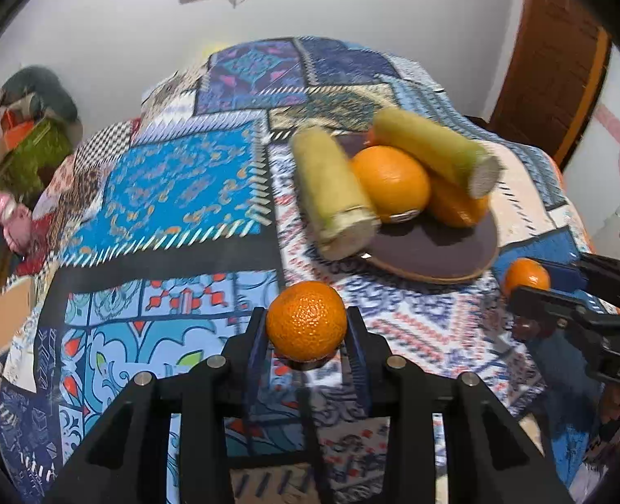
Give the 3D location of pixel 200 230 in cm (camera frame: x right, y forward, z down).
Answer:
(-8.3, 17.7, -1.6)

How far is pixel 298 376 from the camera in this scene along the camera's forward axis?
0.402 feet

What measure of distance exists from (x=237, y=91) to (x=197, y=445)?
47.9 cm

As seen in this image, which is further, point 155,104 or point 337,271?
point 155,104

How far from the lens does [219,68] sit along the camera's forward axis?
0.372 meters

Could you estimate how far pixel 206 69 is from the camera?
39.4 centimetres

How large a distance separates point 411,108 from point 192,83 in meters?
0.412

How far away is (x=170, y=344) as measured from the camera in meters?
0.126

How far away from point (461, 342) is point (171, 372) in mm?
177

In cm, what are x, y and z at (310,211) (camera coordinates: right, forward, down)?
(0.0, 14.0, -2.3)

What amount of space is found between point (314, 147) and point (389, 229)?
8.3cm

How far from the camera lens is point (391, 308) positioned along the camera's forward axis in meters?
0.148

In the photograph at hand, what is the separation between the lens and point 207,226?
0.590 ft

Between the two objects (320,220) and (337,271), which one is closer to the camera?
(320,220)

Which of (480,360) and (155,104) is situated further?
(155,104)

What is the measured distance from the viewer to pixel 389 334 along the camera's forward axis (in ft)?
0.448

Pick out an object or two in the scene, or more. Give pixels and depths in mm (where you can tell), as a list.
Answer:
- dark round plate (433, 253): 175 mm
- small tangerine (306, 320): 99 mm
- wooden door (553, 68)

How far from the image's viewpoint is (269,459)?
0.294ft
